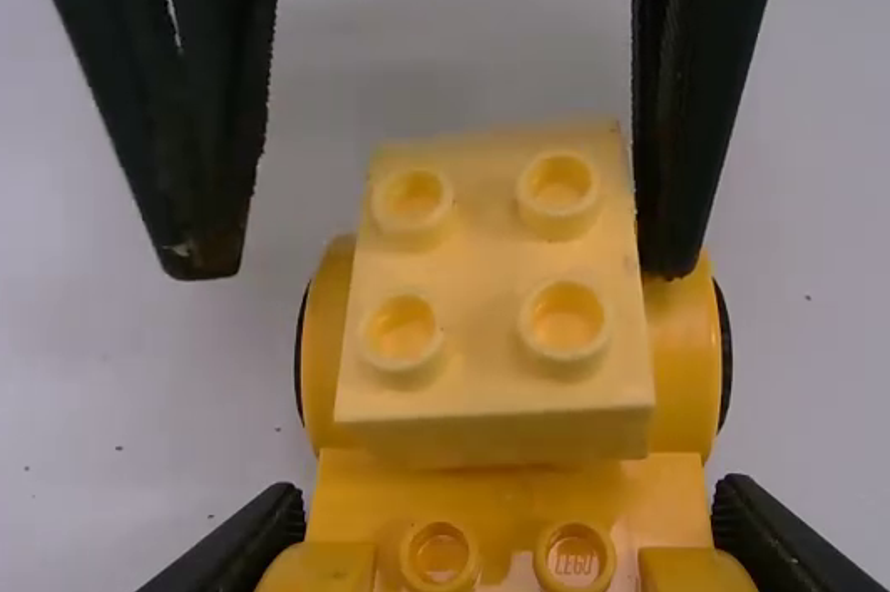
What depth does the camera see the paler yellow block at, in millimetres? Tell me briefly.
That's 70mm.
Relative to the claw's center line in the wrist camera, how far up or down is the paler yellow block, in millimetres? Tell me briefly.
Go 40mm up.
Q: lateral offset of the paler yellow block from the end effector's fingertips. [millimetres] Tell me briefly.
Roughly 1mm left for the paler yellow block.
